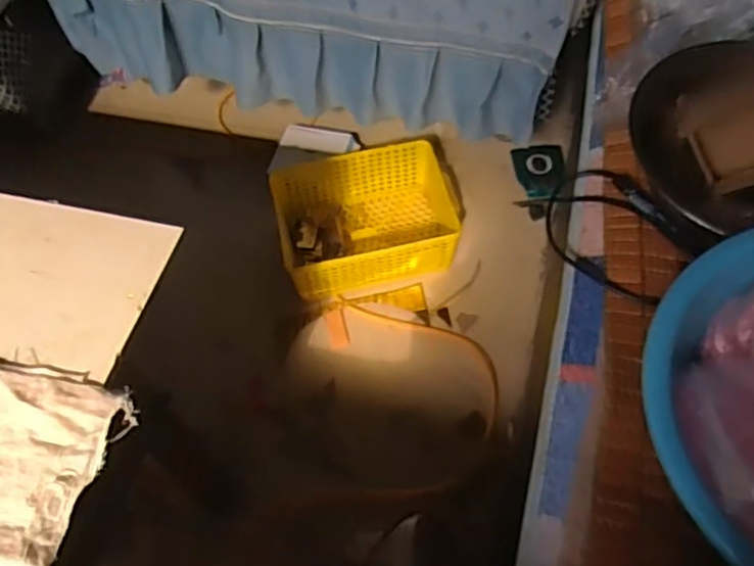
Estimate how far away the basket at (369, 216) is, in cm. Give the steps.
Edge pixels: (280, 245), (462, 205)
True size ≈ 30.0 cm
Apparent size = √((462 - 280)² + (245 - 205)²) = 186 px
Focal length ≈ 680 px
Distance = focal length · true size / apparent size = 680 · 30.0 / 186 = 109.7 cm
